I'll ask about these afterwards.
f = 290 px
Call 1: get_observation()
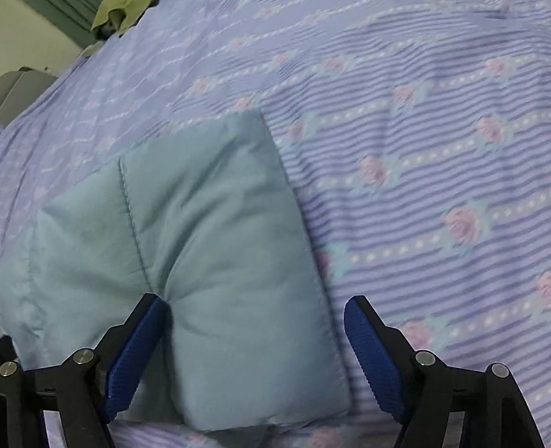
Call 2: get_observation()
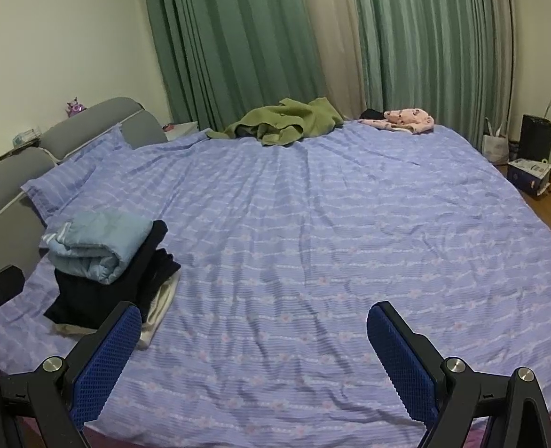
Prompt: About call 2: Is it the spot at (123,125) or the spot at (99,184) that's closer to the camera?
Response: For the spot at (123,125) versus the spot at (99,184), closer to the camera is the spot at (99,184).

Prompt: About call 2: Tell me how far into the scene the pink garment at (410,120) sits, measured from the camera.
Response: Looking through the camera, the pink garment at (410,120) is about 145.1 cm away.

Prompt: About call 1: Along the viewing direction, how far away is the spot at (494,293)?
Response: The spot at (494,293) appears at a camera distance of 11.1 cm.

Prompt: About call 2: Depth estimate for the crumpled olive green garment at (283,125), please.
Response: From where the picture was taken, the crumpled olive green garment at (283,125) is about 146.9 cm away.

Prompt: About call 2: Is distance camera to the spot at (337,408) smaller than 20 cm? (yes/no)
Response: no

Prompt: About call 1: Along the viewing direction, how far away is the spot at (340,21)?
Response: Looking through the camera, the spot at (340,21) is about 22.6 cm away.

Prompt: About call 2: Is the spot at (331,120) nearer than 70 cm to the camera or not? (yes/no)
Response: no

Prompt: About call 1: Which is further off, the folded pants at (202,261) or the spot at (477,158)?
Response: Comparing the folded pants at (202,261) with the spot at (477,158), the object at greater depth is the spot at (477,158).

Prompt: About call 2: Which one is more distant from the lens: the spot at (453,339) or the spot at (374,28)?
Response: Between the spot at (374,28) and the spot at (453,339), the one that lies farther from the camera is the spot at (374,28).

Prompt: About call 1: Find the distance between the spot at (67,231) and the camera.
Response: The spot at (67,231) lies at roughly 12.0 cm from the camera.

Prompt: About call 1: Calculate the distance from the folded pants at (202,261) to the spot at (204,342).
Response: The 3D distance between the folded pants at (202,261) and the spot at (204,342) comes to 3.3 cm.

